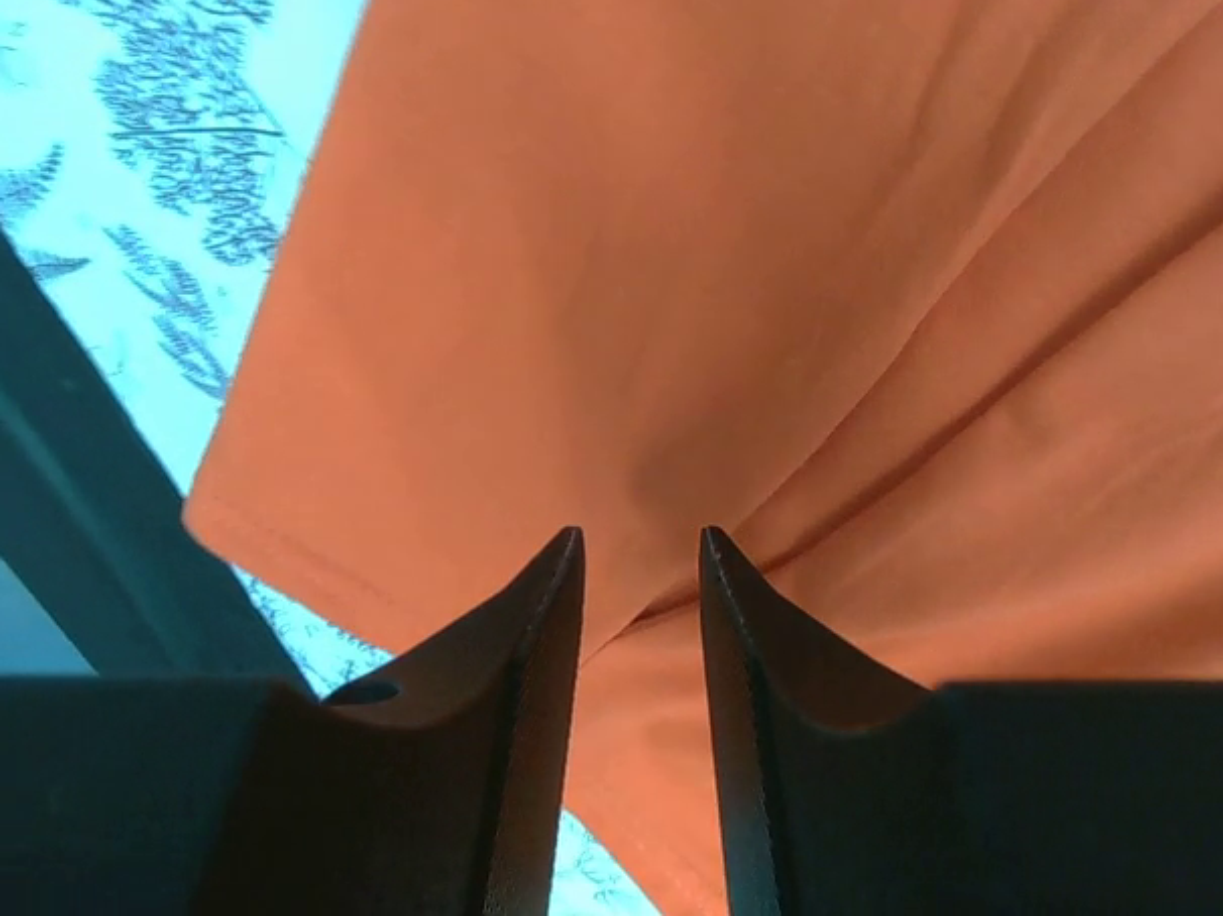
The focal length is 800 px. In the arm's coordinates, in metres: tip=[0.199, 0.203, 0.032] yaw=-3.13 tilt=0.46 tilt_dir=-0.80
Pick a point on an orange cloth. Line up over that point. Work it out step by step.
Orange cloth: pixel (876, 259)
Going straight down, the gripper lands at: (672, 485)
Error right in the picture ≈ 0.035 m
Error up in the picture ≈ 0.053 m
Picture right, in the arm's axes = (cos(yaw), sin(yaw)) = (cos(-3.13), sin(-3.13)) = (-1.000, -0.012)
Picture up, in the arm's axes = (-sin(yaw), cos(yaw)) = (0.012, -1.000)
Move = error right × picture right + error up × picture up = 0.035 × (-1.000, -0.012) + 0.053 × (0.012, -1.000) = (-0.034, -0.053) m
Target = tip + move = (0.199, 0.203) + (-0.034, -0.053) = (0.165, 0.150) m
Distance to move = √((-0.034)² + (-0.053)²) = 0.063 m
Already lined up (within 0.02 m)? 0.063 ≥ 0.02, so no
